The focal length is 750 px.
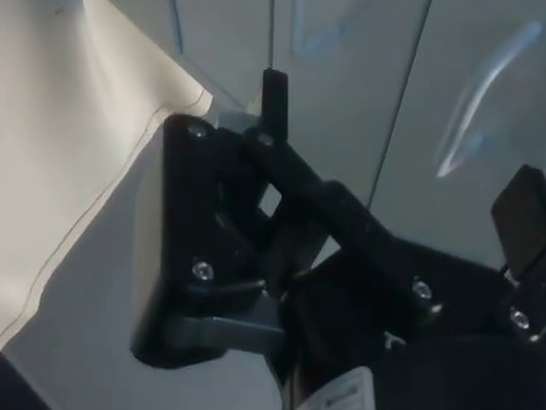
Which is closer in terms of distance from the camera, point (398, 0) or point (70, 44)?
point (398, 0)

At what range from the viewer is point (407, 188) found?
36.4 cm

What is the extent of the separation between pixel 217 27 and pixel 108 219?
3.570ft

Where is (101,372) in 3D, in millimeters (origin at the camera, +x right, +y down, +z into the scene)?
(-331, 322, 1453)

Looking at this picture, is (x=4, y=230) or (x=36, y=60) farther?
(x=4, y=230)

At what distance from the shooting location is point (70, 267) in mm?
1485

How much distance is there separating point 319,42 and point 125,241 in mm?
1148

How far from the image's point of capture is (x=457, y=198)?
0.335 metres

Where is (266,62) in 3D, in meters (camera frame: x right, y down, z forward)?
(-0.003, -0.073, 0.393)

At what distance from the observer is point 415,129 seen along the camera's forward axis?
327 millimetres

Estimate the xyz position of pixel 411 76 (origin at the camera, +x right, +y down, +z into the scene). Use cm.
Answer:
(5.5, -5.1, 30.4)

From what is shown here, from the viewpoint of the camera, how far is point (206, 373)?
4.485ft

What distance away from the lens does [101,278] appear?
1457mm

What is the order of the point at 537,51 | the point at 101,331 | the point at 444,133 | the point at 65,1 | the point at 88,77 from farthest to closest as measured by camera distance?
the point at 101,331, the point at 88,77, the point at 65,1, the point at 444,133, the point at 537,51

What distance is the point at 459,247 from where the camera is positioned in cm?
36.3

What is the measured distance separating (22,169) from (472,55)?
0.422 meters

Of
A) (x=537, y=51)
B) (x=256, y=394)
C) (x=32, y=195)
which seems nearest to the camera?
(x=537, y=51)

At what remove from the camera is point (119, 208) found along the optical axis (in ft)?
4.737

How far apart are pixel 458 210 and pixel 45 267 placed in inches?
19.39

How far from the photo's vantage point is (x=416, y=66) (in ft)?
0.974

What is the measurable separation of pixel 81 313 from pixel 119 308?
0.088m

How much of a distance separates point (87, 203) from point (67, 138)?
0.359 ft

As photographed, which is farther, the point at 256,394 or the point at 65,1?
the point at 256,394
